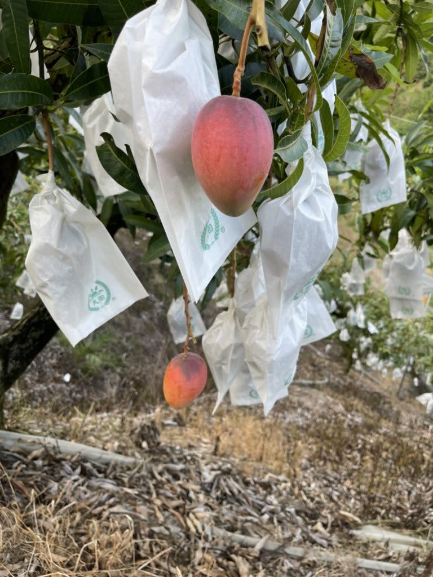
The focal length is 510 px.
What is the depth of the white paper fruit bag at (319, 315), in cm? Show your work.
Opposite edges: (313, 286), (308, 344)
Actual size ≈ 13.0 cm
Size in pixels = √((313 - 308)² + (344 - 286)²) = 58 px
Depth = focal length · actual size / size in pixels = 510 · 13.0 / 58 = 114.3 cm
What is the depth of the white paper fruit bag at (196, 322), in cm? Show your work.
Opposite edges: (180, 296), (196, 338)
Actual size ≈ 16.4 cm
Size in pixels = √((196 - 180)² + (338 - 296)²) = 45 px
Depth = focal length · actual size / size in pixels = 510 · 16.4 / 45 = 185.9 cm
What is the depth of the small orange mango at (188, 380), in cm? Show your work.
Opposite edges: (184, 352), (184, 407)
Actual size ≈ 9.8 cm
Size in pixels = 407 - 352 = 55 px
Depth = focal length · actual size / size in pixels = 510 · 9.8 / 55 = 90.9 cm
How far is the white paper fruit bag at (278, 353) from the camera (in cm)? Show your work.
Opposite edges: (288, 303), (266, 416)
Actual size ≈ 21.2 cm
Size in pixels = √((288 - 266)² + (416 - 303)²) = 115 px
Depth = focal length · actual size / size in pixels = 510 · 21.2 / 115 = 94.0 cm
